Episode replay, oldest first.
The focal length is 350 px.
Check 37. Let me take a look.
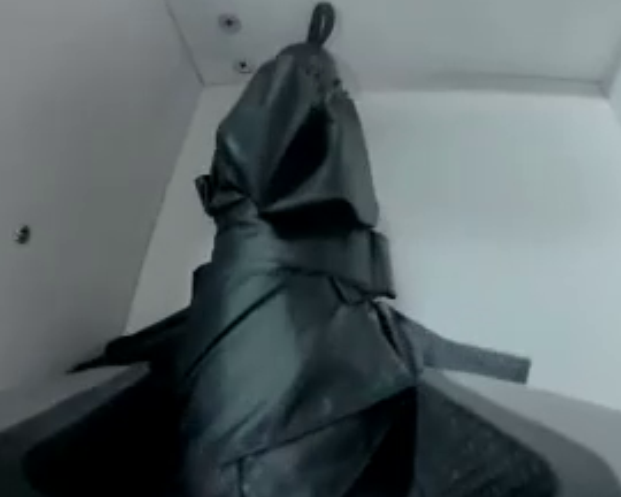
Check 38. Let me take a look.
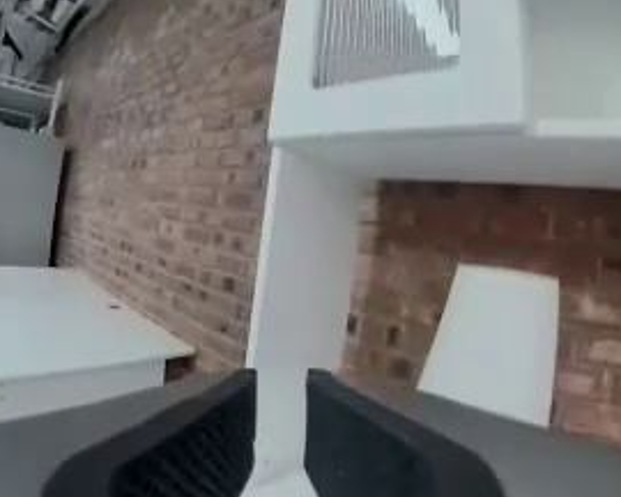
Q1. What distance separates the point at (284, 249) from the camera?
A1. 47 cm.

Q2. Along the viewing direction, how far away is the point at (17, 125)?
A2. 259 cm.

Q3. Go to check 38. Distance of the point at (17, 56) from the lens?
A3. 225 cm.

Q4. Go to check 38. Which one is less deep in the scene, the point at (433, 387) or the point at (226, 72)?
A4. The point at (433, 387).

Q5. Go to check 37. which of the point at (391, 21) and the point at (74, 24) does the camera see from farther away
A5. The point at (391, 21).

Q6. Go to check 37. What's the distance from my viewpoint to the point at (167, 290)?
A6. 17 cm.

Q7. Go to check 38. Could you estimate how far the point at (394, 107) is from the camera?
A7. 33 cm.

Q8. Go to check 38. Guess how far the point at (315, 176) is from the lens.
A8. 51 cm.

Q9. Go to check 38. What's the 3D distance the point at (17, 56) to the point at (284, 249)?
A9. 362 cm.

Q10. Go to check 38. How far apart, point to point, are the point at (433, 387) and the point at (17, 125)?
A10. 395 cm.

